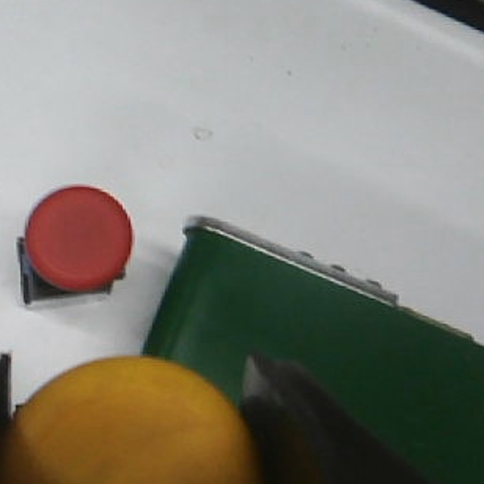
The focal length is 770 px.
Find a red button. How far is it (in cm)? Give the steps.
Pixel: (80, 236)
Opposite edges: (25, 238), (131, 238)
Span in pixels = 131 - 25 = 106 px
True span ~ 3.7 cm
Depth = focal length * true span / span in pixels = 770 * 3.7 / 106 = 26.9 cm
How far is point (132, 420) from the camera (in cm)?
10.8
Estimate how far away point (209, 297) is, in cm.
27.8
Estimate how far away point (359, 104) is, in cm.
38.8
